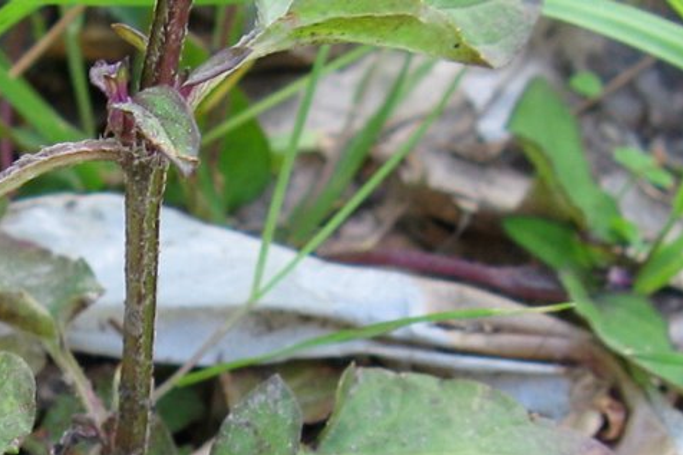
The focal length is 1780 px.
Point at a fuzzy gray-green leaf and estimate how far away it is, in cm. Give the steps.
Location: (439, 439)
Edges: (302, 451), (609, 451)
Apparent span = 609 - 302 = 307 px
Real span ~ 4.2 cm
Depth = focal length * real span / apparent span = 1780 * 4.2 / 307 = 24.4 cm
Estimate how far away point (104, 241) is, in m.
0.28
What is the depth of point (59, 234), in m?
0.28
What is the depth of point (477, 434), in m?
0.25
